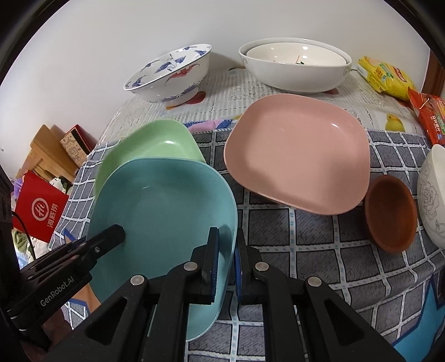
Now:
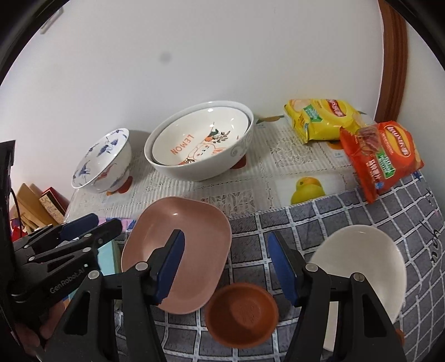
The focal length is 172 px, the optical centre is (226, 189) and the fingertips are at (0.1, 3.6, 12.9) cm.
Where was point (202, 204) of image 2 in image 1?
[325, 104]
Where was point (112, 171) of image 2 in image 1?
[192, 72]
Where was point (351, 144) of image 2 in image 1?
[418, 100]
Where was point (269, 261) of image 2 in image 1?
[386, 169]
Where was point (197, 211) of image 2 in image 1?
[320, 110]
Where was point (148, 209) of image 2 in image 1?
[255, 104]
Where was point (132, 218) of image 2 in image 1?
[221, 119]
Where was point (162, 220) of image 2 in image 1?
[275, 116]
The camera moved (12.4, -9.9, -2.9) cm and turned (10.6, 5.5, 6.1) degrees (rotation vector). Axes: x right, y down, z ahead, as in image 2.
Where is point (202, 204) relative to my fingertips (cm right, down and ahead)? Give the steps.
In image 1: (325, 104)
Lens distortion: too large to triangulate
Depth by eye ≈ 21.7 cm
Right of the camera = (x - centre x) · depth / focal length = (202 - 226) · 21.7 / 172 = -3.0 cm
Down from the camera = (y - centre y) · depth / focal length = (204 - 189) · 21.7 / 172 = 1.9 cm
Offset = (right, down, depth) - fingertips = (-3.0, 1.9, 21.7) - (0.1, 3.6, 12.9) = (-3.1, -1.7, 8.8) cm
Is that point where the fingertips would close? no
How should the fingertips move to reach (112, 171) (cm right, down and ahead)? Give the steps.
In image 1: (192, 72)
Lens distortion: too large to triangulate
Depth by eye ≈ 27.2 cm
Right of the camera ≈ -21.5 cm
Down from the camera ≈ -3.4 cm
Offset = (right, down, depth) - fingertips = (-21.5, -3.4, 27.2) - (0.1, 3.6, 12.9) = (-21.6, -7.0, 14.3) cm
Is that point where the fingertips would close? no
